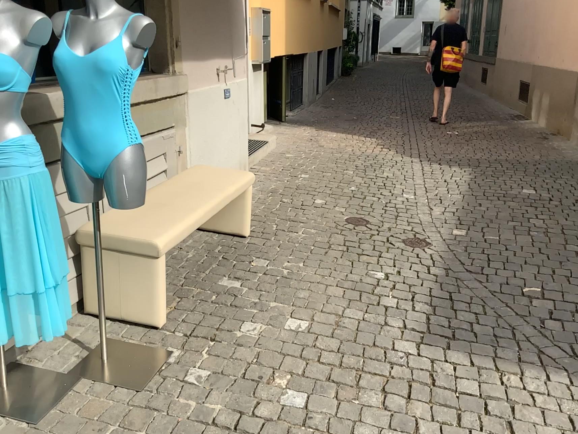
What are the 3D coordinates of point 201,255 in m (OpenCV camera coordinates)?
(-0.56, 0.25, 3.48)

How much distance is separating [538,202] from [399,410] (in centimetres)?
340

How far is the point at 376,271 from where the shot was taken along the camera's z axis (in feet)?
11.3

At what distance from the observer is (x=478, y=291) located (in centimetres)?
327

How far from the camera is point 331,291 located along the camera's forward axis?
3149mm

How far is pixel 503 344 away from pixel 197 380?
60.0 inches

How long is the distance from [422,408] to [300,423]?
52 cm

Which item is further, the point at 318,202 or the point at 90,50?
the point at 318,202

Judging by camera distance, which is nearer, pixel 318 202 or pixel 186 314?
pixel 186 314

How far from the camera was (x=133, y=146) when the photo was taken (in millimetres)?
1987

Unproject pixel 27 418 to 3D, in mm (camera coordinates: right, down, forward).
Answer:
(-978, 752, 1993)

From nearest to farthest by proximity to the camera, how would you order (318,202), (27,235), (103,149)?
(27,235) → (103,149) → (318,202)

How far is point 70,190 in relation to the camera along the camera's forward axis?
223cm

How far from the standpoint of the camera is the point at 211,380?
7.58 ft

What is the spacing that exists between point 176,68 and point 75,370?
2.02 m

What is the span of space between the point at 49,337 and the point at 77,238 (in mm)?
705

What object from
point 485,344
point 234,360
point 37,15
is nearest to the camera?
point 37,15

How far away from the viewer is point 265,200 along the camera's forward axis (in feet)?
15.2

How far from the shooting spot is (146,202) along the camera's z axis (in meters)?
2.91

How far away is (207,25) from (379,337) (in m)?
2.53

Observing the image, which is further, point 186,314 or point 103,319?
point 186,314

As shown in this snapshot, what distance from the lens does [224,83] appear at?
13.9 ft

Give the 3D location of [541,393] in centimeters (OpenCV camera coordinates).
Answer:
(109, 76, 239)
